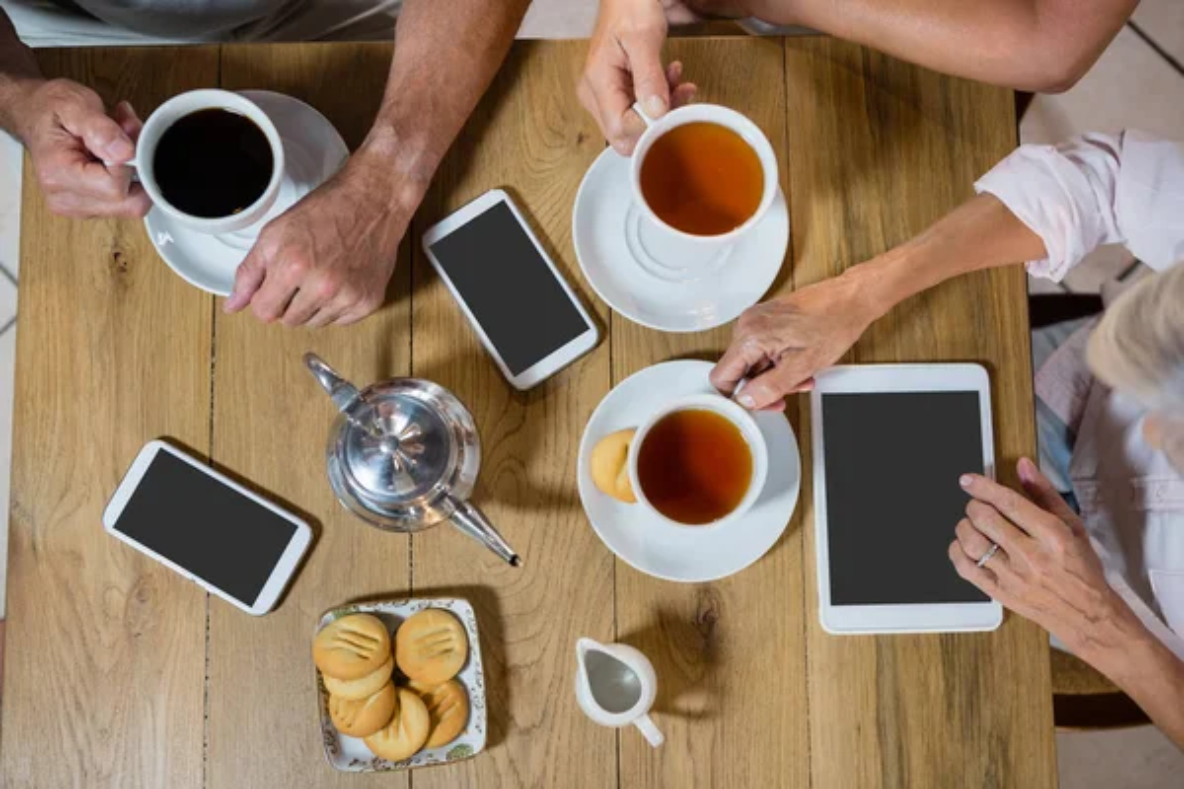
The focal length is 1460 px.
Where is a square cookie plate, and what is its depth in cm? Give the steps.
Pixel: (466, 677)
Endpoints: (366, 772), (460, 598)
Size in pixels = √((460 - 366)² + (772 - 598)²) = 198 px
True size ≈ 14.0 cm
Distance from the camera = focal length · true size / size in pixels = 1460 · 14.0 / 198 = 103.2 cm
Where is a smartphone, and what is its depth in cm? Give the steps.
Pixel: (208, 527)
Endpoints: (123, 480), (291, 574)
Size in pixels = √((291 - 123)² + (574 - 480)²) = 193 px
True size ≈ 13.9 cm
Distance from the camera = focal length · true size / size in pixels = 1460 · 13.9 / 193 = 105.2 cm
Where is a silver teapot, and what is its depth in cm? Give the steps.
Pixel: (405, 456)
Endpoints: (304, 356), (518, 565)
Size in pixels = √((518 - 304)² + (565 - 356)²) = 299 px
True size ≈ 20.9 cm
Distance from the camera = focal length · true size / size in pixels = 1460 · 20.9 / 299 = 102.1 cm
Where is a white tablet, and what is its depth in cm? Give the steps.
Pixel: (896, 496)
Endpoints: (892, 632), (900, 365)
Size in pixels = √((900 - 892)² + (632 - 365)²) = 267 px
True size ≈ 19.6 cm
Distance from the camera = focal length · true size / size in pixels = 1460 · 19.6 / 267 = 107.2 cm
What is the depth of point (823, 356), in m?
1.055
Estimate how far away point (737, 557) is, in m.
1.054
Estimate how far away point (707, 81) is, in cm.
111.3
